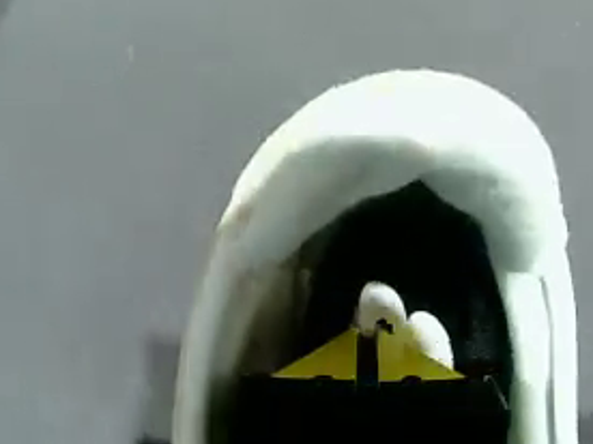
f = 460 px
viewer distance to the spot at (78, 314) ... 0.167 m.
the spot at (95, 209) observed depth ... 0.173 m.
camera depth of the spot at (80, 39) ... 0.185 m.
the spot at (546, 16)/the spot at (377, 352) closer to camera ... The spot at (377, 352).
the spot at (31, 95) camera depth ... 0.182 m.
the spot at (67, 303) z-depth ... 0.167 m.
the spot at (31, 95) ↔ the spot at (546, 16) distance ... 0.251 m.
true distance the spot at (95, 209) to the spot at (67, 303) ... 0.040 m.
